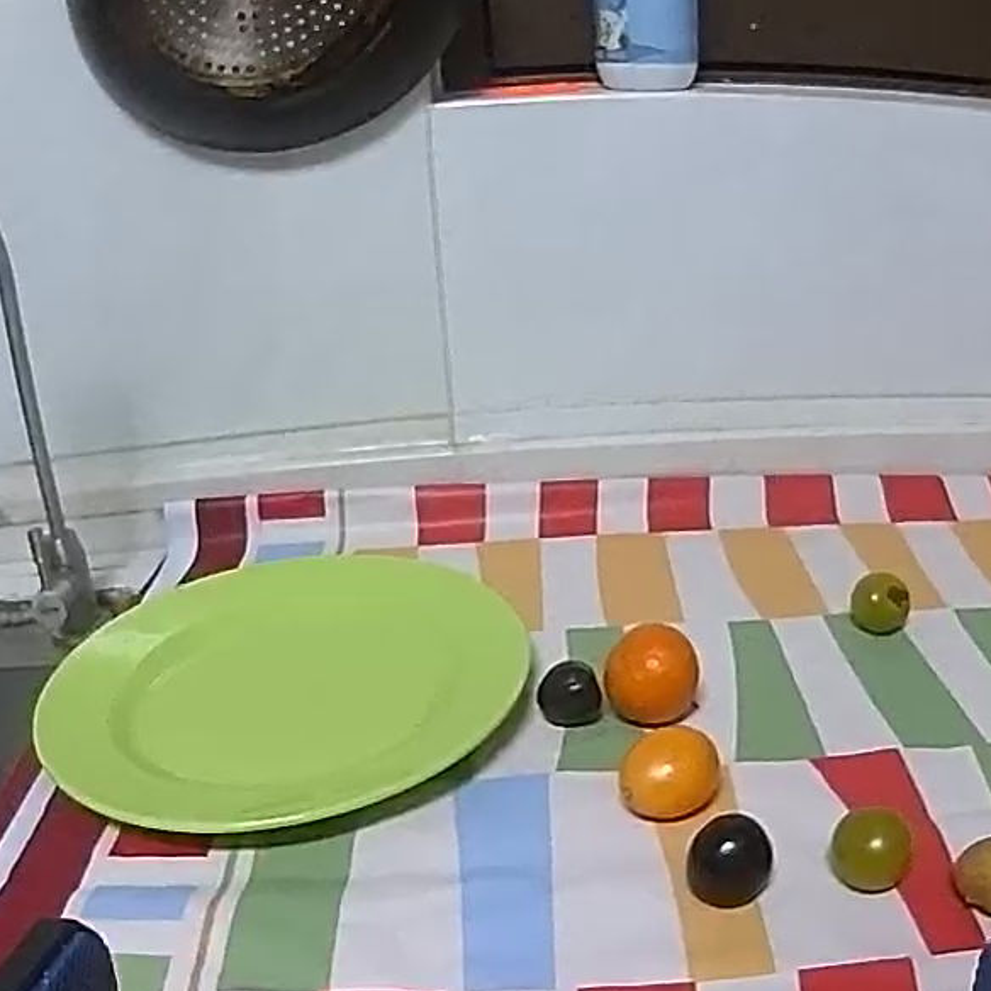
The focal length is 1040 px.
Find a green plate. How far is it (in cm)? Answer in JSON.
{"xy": [287, 693], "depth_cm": 45.1}
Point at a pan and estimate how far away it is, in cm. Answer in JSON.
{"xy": [268, 11], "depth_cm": 45.3}
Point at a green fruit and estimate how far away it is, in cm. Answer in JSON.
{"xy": [873, 845], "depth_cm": 32.5}
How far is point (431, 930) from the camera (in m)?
0.33
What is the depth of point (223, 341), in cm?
58.2
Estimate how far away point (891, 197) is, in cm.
55.4
